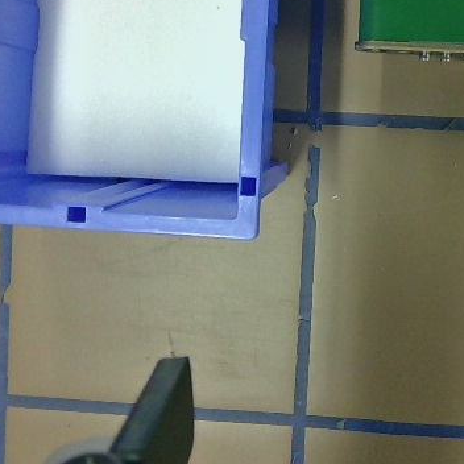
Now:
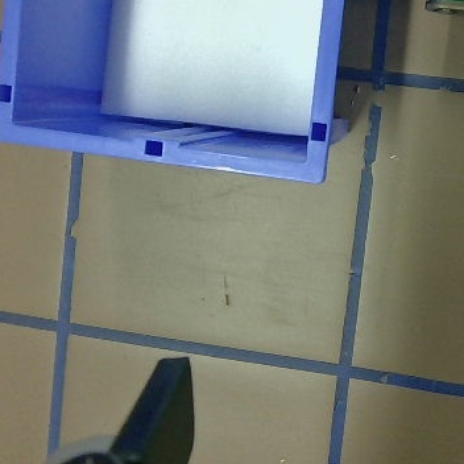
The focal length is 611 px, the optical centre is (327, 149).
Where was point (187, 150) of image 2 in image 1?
[112, 214]
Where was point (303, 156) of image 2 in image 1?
[235, 211]
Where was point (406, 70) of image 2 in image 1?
[342, 109]
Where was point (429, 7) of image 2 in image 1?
[358, 47]
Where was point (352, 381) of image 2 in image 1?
[308, 430]
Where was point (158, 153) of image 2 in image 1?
[82, 219]
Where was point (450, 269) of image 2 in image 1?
[400, 307]
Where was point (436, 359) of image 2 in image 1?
[393, 400]
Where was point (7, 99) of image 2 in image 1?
out of view
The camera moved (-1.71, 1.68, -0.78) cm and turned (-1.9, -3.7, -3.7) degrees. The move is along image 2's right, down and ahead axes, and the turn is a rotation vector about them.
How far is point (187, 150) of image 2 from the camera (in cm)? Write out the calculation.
In image 1: (112, 214)
Lens distortion: small
With the camera's turn undone = (112, 214) rotated by (1.9, 3.7, 3.7) degrees = (153, 180)
Disparity in x = 153 - 187 = -34 px
Pixels from centre = 153 - 327 = -174 px
Depth = (focal length * move right - pixels from centre * move ahead) / disparity = (611 * (-1.71) - (-174) * (-0.78)) / (-34) = (-1044.81 - 135.72) / (-34) = -1180.53 / (-34) = 34.7 cm
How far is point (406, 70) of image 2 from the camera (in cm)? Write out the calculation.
In image 1: (342, 109)
Lens distortion: small
With the camera's turn undone = (342, 109) rotated by (1.9, 3.7, 3.7) degrees = (385, 91)
Disparity in x = 385 - 406 = -21 px
Pixels from centre = 385 - 327 = 58 px
Depth = (focal length * move right - pixels from centre * move ahead) / disparity = (611 * (-1.71) - 58 * (-0.78)) / (-21) = (-1044.81 - (-45.24)) / (-21) = -999.57 / (-21) = 47.6 cm
